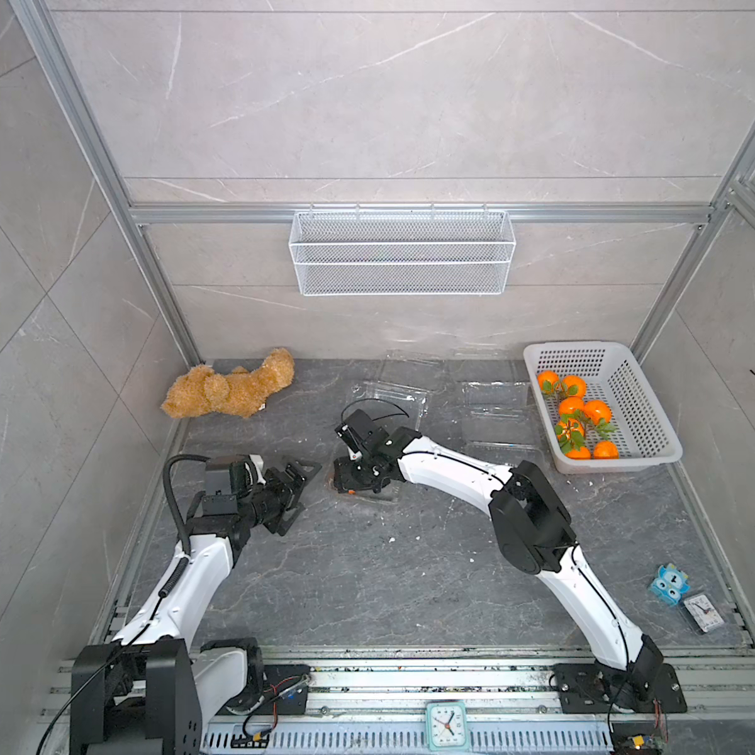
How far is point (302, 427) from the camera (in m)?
1.100
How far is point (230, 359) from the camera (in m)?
1.243
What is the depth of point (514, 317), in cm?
116.0
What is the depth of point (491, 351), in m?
1.248
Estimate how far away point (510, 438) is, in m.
1.080
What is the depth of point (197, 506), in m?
0.675
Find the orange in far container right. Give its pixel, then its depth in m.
(603, 449), 0.984 m
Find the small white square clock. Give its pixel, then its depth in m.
(695, 604), 0.819 m
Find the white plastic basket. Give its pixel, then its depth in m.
(598, 409), 1.048 m
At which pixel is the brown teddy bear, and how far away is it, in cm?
(204, 389), 98.8 cm
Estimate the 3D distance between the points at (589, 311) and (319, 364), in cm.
70.8
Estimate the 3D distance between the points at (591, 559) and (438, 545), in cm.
30.2
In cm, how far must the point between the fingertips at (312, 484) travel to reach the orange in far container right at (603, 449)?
61.7
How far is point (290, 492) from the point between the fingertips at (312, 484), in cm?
11.2
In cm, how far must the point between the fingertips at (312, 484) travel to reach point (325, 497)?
12.4
